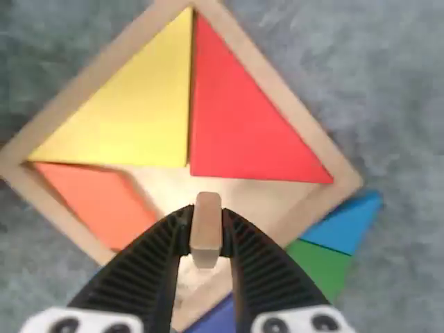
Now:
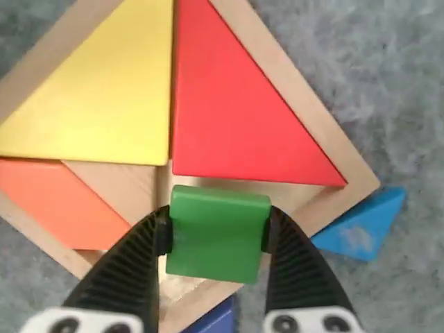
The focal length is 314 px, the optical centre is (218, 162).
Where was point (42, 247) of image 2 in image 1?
[74, 240]
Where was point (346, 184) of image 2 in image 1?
[333, 181]
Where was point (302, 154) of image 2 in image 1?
[294, 158]
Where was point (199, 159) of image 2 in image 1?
[210, 162]
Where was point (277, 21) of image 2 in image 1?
[271, 52]
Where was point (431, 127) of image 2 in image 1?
[399, 137]
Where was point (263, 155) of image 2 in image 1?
[262, 159]
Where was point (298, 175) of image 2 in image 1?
[291, 176]
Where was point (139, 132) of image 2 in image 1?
[161, 140]
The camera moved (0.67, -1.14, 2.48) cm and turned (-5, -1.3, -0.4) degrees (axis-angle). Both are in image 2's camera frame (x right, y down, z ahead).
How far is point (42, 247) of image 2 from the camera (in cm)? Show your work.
In image 1: (74, 240)
Lens distortion: small
Corrected for the turn = (74, 240) rotated by (5, 1.3, 0.4) degrees = (85, 210)
Parallax in x = 85 − 42 = 43 px
Pixels from centre = 85 − 218 = -133 px
Depth = (focal length × move right − pixels from centre × move ahead) / parallax = (314 × 0.67 − (-133) × 2.48) / 43 = (210.38 − (-329.84)) / 43 = 540.22 / 43 = 12.6 cm
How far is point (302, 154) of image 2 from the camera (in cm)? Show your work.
In image 1: (294, 158)
Lens distortion: small
Corrected for the turn = (294, 158) rotated by (5, 1.3, 0.4) degrees = (302, 131)
Parallax in y = 131 − 154 = -23 px
Pixels from centre = 131 − 162 = -31 px
Depth = (focal length × move down − pixels from centre × move ahead) / parallax = (314 × (-1.14) − (-31) × 2.48) / (-23) = (-357.96 − (-76.88)) / (-23) = -281.08 / (-23) = 12.2 cm
